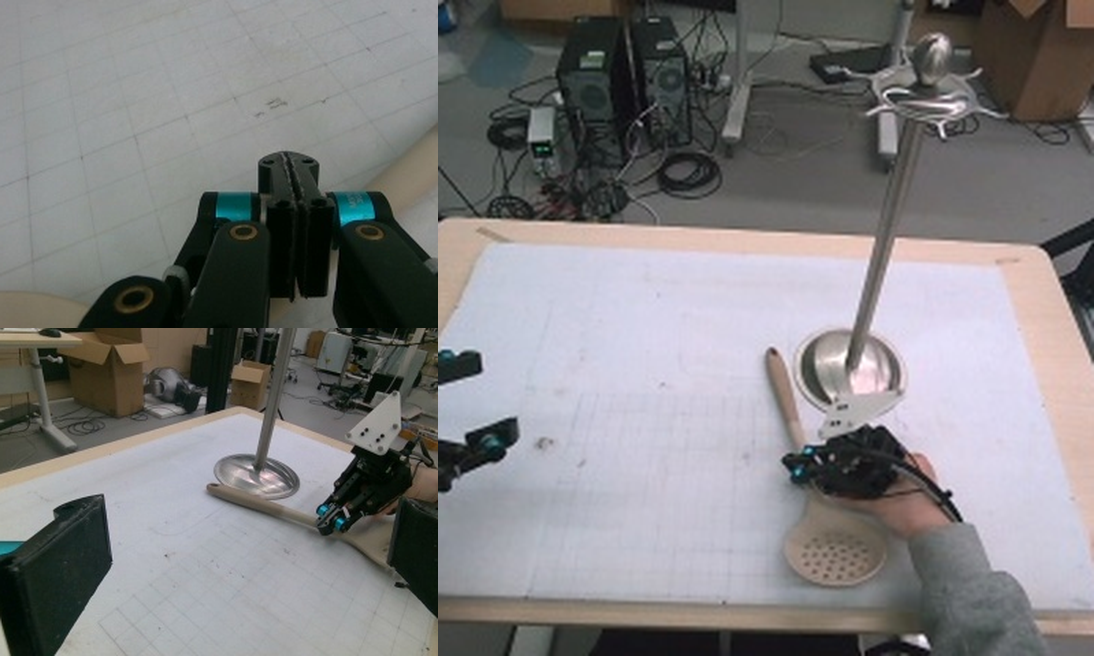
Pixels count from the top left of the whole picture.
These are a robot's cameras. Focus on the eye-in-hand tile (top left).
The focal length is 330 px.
From where the camera is, is pixel (309, 272) the more distant one compared to pixel (260, 18)? Return a boolean.
false
what depth is pixel (105, 284) at
Roughly is fine.
About 12 cm from the camera.
Determine whether pixel (299, 120) is positioned at a distance of less than 8 cm from the camera. Return a boolean.
false
Estimate how far from the lens pixel (296, 39) is. Roughly is fine.
Depth: 16 cm.
In this picture, how far from the camera is pixel (36, 173)? Roughly is fine.
About 15 cm.
